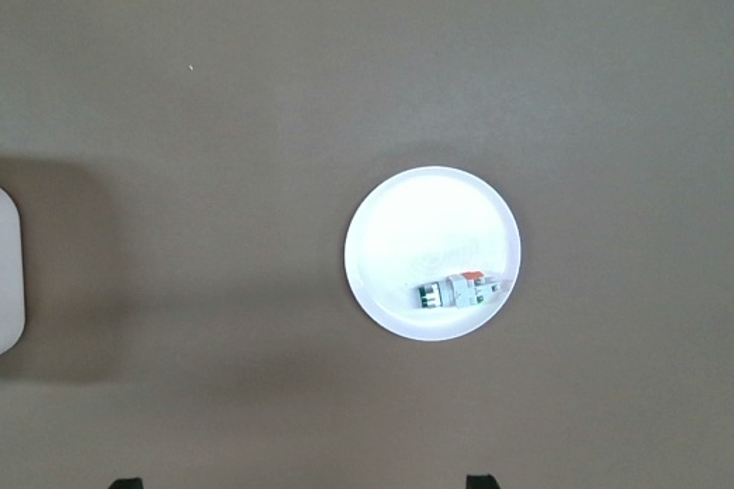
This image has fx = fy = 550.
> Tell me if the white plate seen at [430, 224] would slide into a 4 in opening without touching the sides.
No.
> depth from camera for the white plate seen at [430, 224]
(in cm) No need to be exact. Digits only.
58
